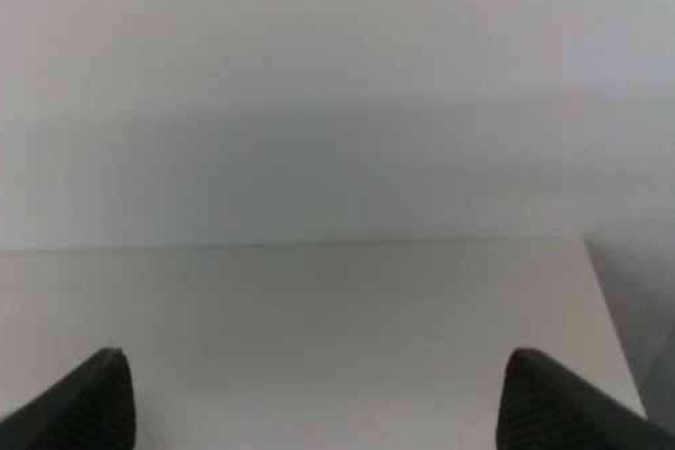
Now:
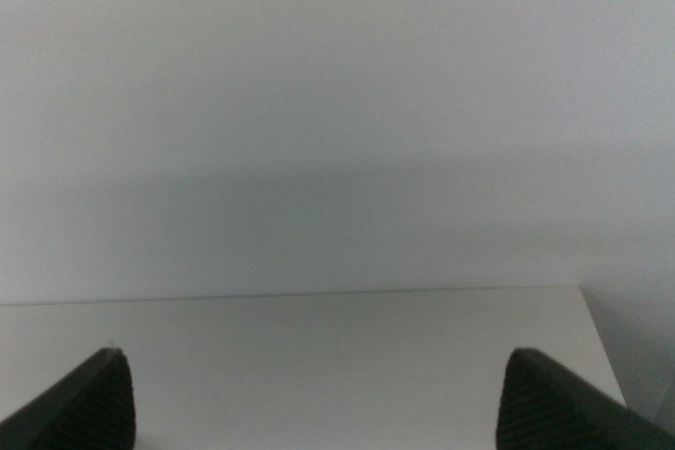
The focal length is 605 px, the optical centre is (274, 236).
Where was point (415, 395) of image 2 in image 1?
[413, 349]
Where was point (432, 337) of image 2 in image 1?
[432, 290]
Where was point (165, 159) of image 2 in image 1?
[155, 103]
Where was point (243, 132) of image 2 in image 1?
[238, 75]
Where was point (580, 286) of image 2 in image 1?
[583, 236]
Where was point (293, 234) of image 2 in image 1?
[290, 183]
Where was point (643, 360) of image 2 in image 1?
[642, 311]
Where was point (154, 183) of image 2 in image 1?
[144, 129]
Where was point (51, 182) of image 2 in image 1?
[35, 127]
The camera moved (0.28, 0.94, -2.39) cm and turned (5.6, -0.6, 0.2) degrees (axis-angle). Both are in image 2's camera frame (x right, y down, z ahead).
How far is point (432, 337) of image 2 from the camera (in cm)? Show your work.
In image 1: (432, 290)
Lens distortion: small
Without the rotation = (432, 290) rotated by (-5.6, 0.6, -0.2) degrees = (441, 350)
Disparity in y = 350 - 337 = 13 px
Pixels from centre = 350 - 236 = 114 px
Depth = (focal length * move down - pixels from centre * move ahead) / disparity = (605 * 0.94 - 114 * (-2.39)) / 13 = (568.7 - (-272.46)) / 13 = 841.16 / 13 = 64.7 cm
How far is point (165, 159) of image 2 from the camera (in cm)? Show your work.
In image 1: (155, 103)
Lens distortion: small
Without the rotation = (155, 103) rotated by (-5.6, 0.6, -0.2) degrees = (163, 164)
Disparity in y = 164 - 159 = 5 px, too small to triangulate
Estimated depth ~ 60.5 cm
